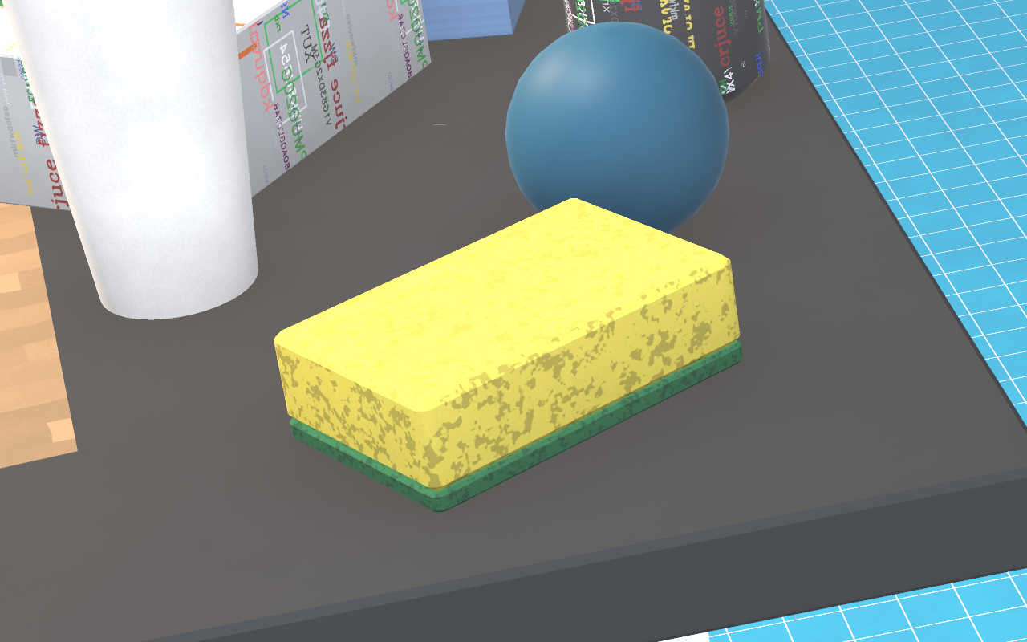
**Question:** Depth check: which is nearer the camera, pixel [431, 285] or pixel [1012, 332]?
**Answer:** pixel [431, 285]

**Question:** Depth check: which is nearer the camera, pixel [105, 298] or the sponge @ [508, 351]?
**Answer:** sponge @ [508, 351]

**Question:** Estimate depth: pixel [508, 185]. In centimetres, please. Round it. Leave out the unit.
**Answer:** 106

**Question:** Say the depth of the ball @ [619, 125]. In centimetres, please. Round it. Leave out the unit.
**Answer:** 96

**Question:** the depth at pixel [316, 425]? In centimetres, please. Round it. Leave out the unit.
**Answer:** 91

